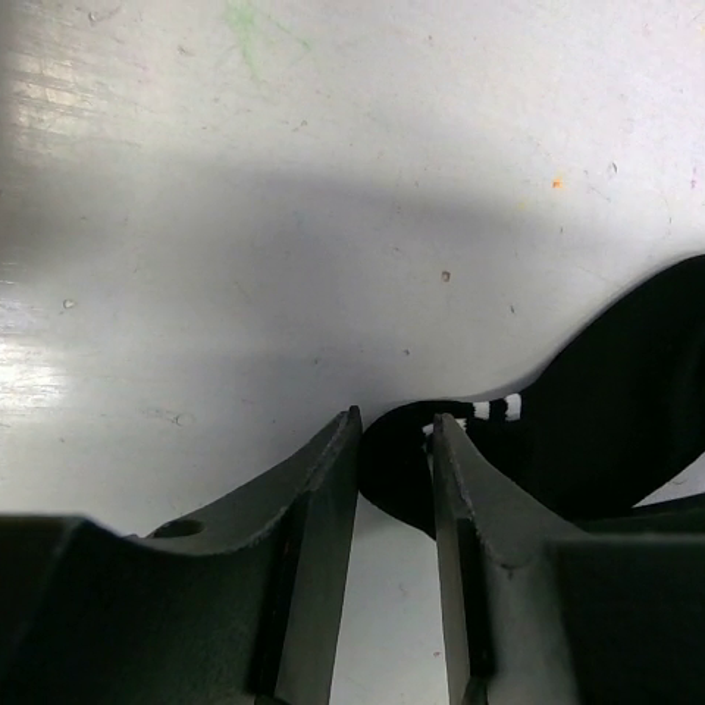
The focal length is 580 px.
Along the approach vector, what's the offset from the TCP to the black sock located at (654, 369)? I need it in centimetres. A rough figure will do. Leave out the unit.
4
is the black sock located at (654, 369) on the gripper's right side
Yes
